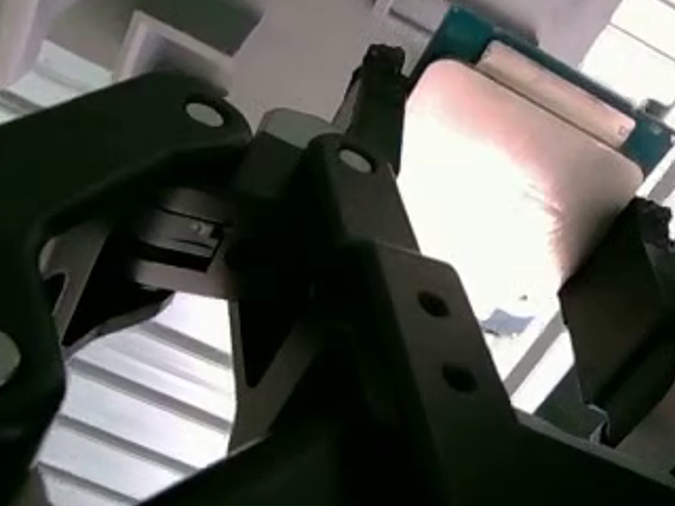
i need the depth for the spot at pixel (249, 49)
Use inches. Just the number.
12.2
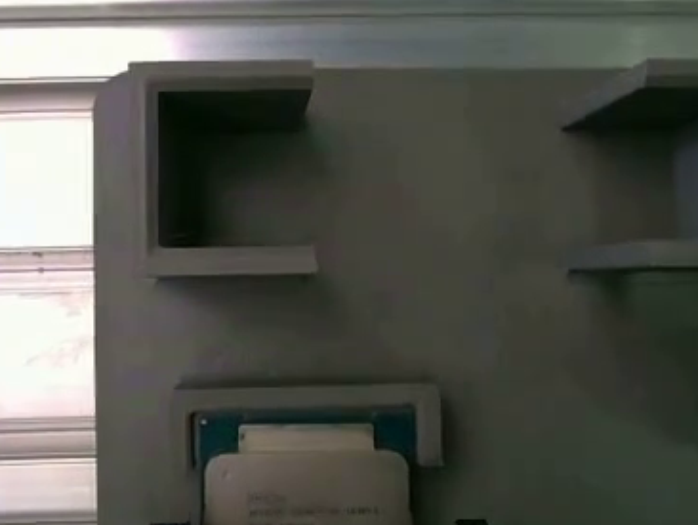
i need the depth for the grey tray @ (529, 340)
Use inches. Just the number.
7.1
